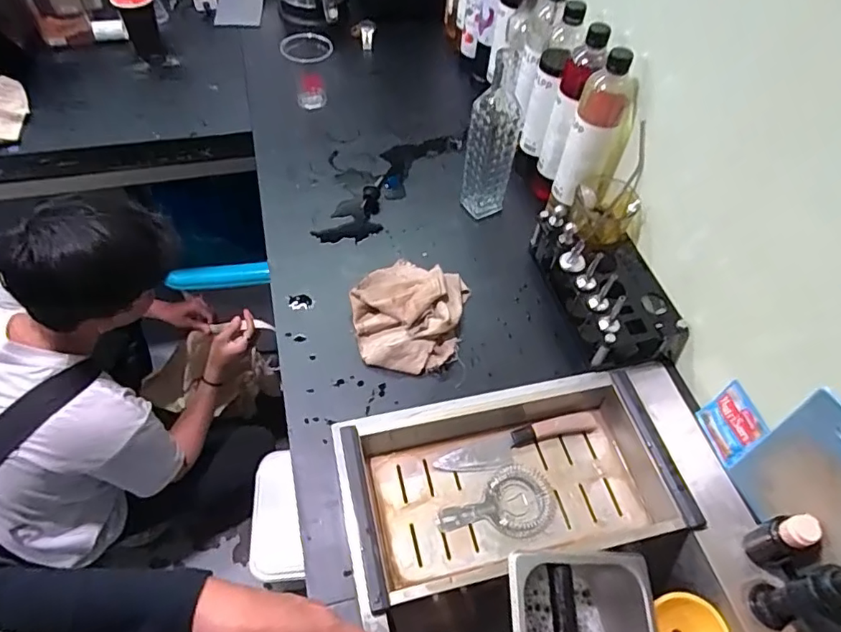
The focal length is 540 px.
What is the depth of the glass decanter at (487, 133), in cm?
81.3
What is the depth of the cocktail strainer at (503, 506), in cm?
65.5
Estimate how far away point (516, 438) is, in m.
0.696
